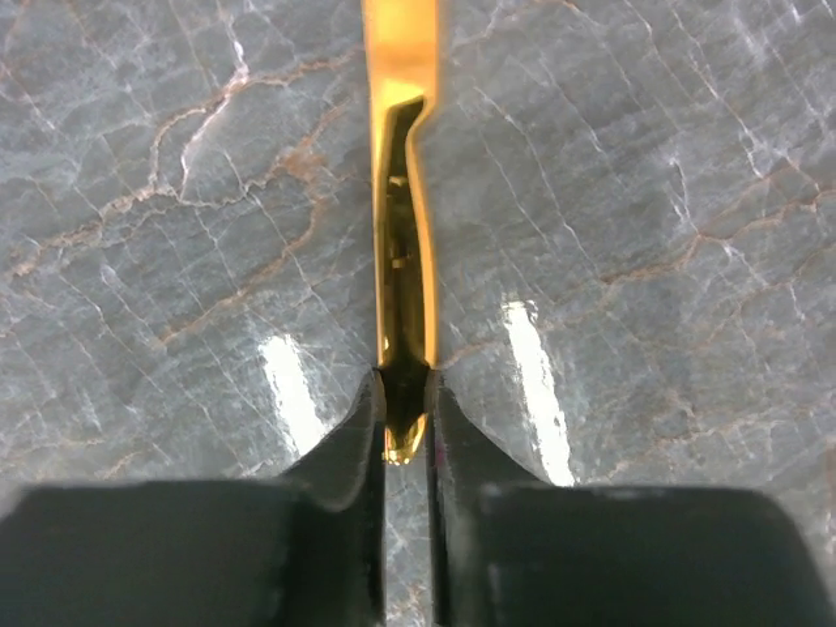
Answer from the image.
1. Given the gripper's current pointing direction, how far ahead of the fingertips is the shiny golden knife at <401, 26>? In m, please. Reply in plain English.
The remaining forward travel before the fingers are even with the shiny golden knife at <401, 26> is 0.065 meters.
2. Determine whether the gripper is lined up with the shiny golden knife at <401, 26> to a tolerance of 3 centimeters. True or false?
false
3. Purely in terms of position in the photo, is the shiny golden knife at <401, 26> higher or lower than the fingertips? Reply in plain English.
The shiny golden knife at <401, 26> is higher in the photo.
